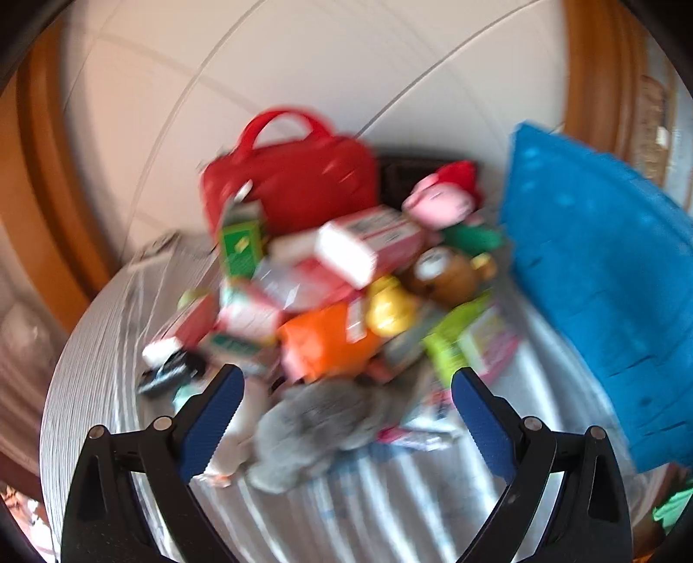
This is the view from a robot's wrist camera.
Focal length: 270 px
From the camera's viewpoint, the farther of the surface at (134, 305) and the surface at (310, 402) is the surface at (134, 305).
Depth-wise, of the white cloth-covered table at (390, 511) and the surface at (380, 271), the nearer is the white cloth-covered table at (390, 511).
Taking depth into account, the white cloth-covered table at (390, 511) and the surface at (388, 101) are 73.9 centimetres apart.
The picture puts the surface at (543, 309) at a depth of 35.8 centimetres.
The depth of the surface at (515, 213) is 35.6 centimetres.
From where the picture was taken, the surface at (388, 101) is about 50.2 centimetres away.
